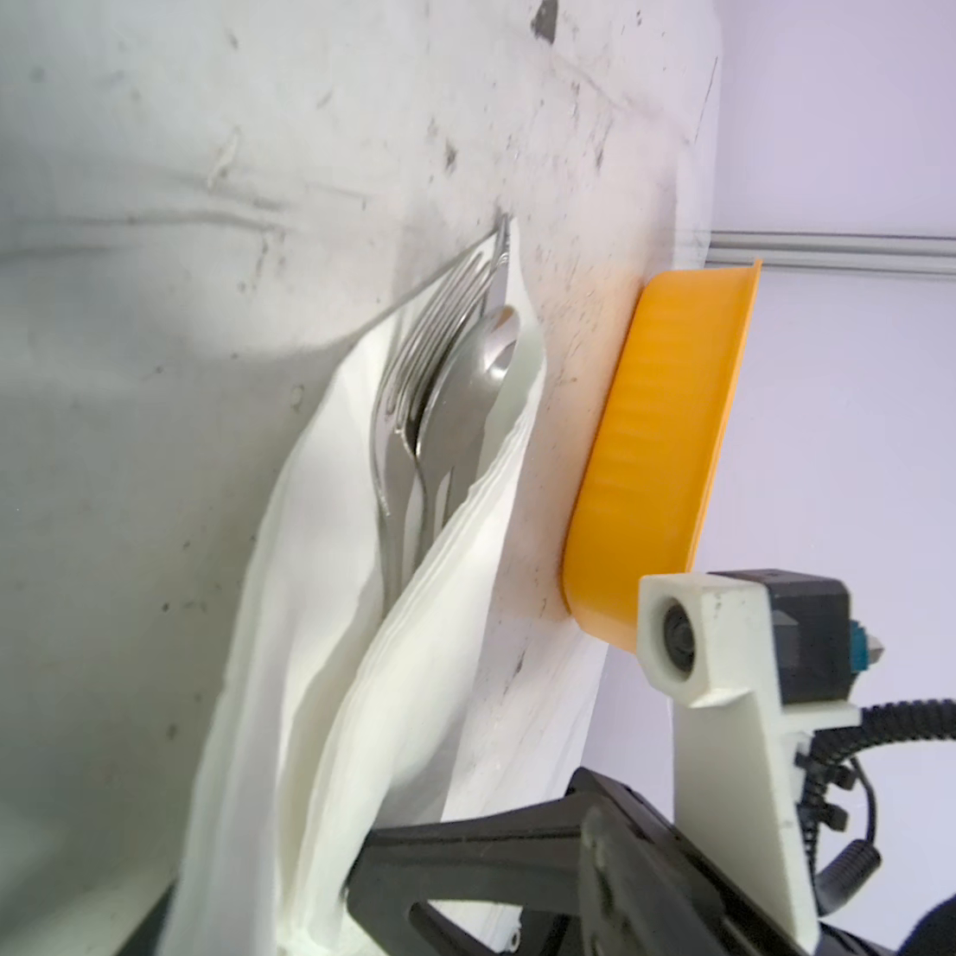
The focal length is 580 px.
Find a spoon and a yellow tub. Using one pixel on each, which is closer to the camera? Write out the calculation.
Spoon: at (462, 394), depth ≈ 15.7 cm
Yellow tub: at (641, 506), depth ≈ 31.6 cm
Comparison: 15.7 < 31.6
Closer: spoon
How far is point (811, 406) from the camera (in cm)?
69.5
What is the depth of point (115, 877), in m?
0.10
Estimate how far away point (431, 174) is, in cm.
13.2
